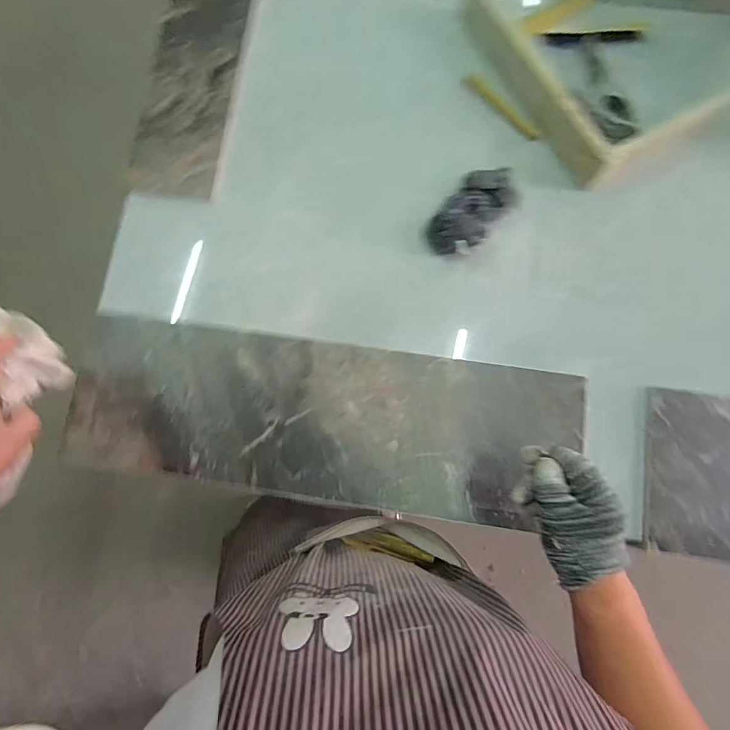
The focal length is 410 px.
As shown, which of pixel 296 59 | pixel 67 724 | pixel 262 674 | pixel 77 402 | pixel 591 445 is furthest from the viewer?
pixel 67 724

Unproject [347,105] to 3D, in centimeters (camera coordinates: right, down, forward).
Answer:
(-2.7, -36.9, 60.4)

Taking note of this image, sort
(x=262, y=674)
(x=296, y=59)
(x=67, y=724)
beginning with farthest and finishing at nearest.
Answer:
(x=67, y=724), (x=296, y=59), (x=262, y=674)

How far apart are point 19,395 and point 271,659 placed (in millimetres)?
314

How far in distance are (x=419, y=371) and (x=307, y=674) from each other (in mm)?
338

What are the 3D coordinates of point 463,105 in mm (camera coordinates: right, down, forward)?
(133, -355, 594)

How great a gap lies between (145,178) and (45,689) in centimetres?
141.3

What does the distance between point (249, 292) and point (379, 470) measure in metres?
0.283

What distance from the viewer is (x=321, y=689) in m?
0.232

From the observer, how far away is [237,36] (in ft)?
1.982

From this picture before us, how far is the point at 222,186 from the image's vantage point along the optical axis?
0.558 meters

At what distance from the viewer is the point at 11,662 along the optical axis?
1.019 m

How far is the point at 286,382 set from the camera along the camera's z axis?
1.639 feet

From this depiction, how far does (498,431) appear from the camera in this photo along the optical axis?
1.639ft

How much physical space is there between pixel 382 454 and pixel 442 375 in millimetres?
122

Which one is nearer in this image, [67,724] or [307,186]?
[307,186]

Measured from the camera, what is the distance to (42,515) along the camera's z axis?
1101 millimetres

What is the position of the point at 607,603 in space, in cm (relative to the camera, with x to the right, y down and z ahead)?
(20.4, 20.4, 35.0)

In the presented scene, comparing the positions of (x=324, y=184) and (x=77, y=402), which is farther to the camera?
(x=324, y=184)

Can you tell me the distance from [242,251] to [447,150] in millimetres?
311

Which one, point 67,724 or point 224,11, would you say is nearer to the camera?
point 224,11

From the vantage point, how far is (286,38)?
61.2 cm

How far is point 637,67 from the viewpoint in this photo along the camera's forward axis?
0.636 metres
